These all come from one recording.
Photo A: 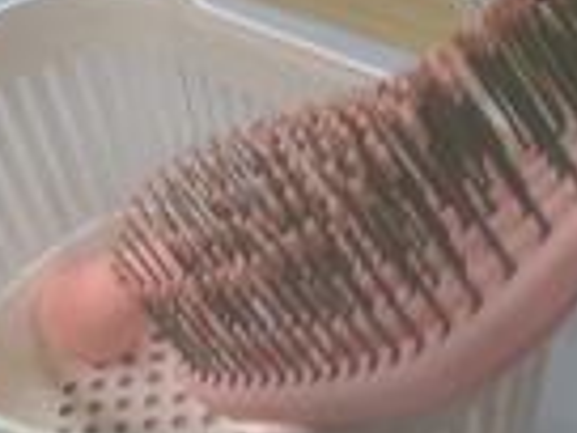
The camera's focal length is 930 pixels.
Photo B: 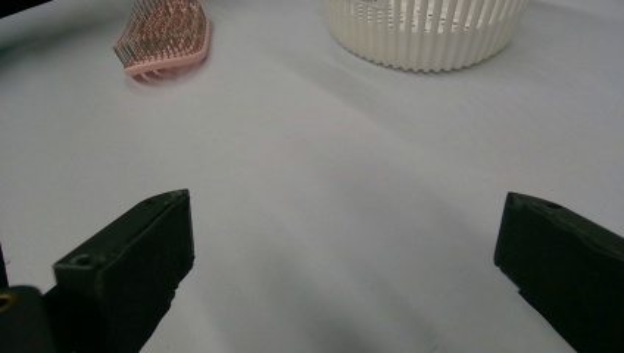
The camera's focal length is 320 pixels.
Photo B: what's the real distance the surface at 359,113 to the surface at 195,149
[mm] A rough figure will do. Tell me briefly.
I'd say 110 mm.
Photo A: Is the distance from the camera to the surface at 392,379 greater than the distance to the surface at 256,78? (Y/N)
N
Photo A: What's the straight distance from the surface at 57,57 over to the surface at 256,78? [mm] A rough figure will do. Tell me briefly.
Around 59 mm, point to point.
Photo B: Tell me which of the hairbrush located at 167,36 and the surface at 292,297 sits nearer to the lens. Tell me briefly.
That would be the surface at 292,297.
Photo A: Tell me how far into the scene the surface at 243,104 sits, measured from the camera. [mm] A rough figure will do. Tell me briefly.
The depth is 231 mm.
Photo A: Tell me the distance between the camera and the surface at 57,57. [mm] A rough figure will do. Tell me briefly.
Roughly 248 mm.
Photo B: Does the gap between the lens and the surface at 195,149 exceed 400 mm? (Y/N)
N
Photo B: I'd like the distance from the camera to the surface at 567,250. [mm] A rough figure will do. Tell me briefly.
I'd say 67 mm.
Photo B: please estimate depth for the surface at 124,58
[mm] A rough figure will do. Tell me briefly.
It's roughly 278 mm from the lens.
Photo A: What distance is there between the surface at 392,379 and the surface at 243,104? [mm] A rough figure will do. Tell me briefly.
Approximately 137 mm.
